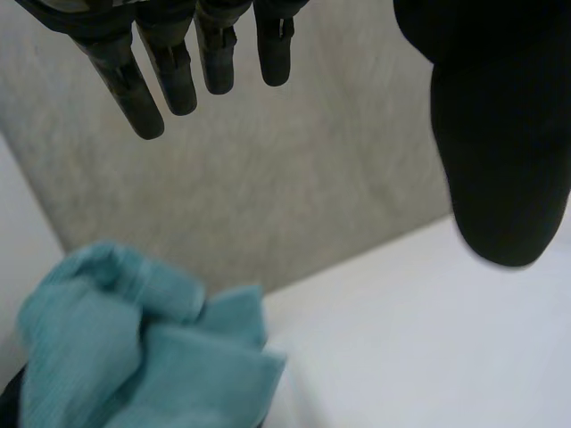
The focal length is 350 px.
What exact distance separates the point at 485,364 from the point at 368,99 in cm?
51.0

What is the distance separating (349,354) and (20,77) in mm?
676

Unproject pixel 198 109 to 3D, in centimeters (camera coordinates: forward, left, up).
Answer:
(63.2, 15.9, 19.5)

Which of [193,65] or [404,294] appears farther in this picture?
[193,65]

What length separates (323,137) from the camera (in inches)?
26.60

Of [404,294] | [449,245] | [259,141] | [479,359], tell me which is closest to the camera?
[479,359]

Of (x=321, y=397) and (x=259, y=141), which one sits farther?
(x=259, y=141)

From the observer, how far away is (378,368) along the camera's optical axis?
0.364 meters

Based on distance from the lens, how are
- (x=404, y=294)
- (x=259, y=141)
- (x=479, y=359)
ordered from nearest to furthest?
(x=479, y=359), (x=404, y=294), (x=259, y=141)

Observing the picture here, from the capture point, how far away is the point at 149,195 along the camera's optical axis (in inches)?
25.48

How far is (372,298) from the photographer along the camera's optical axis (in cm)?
50.4

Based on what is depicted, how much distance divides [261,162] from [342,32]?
0.284 meters

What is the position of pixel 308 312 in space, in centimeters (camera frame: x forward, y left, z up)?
(54.2, -3.4, -14.8)

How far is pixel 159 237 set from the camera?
0.663 metres

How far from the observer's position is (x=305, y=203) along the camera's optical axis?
693mm

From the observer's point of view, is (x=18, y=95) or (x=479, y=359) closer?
(x=479, y=359)

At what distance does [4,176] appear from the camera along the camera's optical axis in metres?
0.542

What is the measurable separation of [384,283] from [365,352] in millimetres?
155

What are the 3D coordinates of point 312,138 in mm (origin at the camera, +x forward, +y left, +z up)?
(673, -50, 151)

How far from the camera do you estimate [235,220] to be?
0.679 m

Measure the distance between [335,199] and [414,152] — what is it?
0.186 metres

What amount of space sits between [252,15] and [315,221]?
1.299 ft

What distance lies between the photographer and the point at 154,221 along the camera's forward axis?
0.657m
